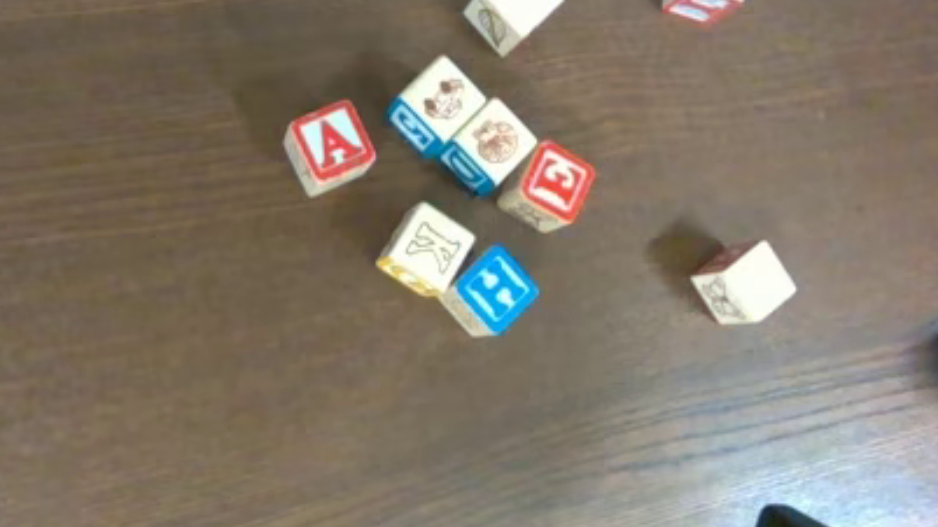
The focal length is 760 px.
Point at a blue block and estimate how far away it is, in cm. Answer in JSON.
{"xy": [414, 129], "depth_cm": 36.2}
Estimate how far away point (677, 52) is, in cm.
41.7
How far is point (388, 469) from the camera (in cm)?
35.7
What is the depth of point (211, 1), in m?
0.363
